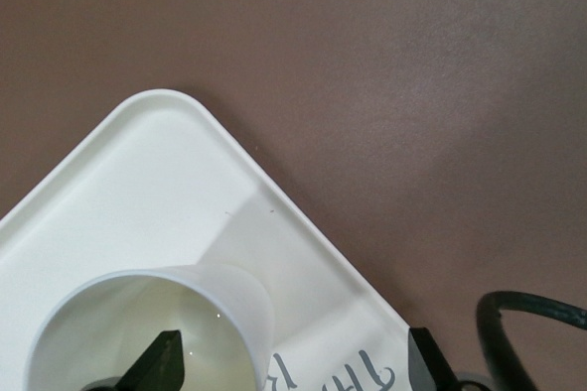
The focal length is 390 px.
**Fill the blank with right or left so the sentence is incorrect for the camera view: 'The gripper is not to the ___ of the cup located at (149, 324).'**
right

**Does the right half of the photo contain more or less of the cup located at (149, 324) than the left half?**
less

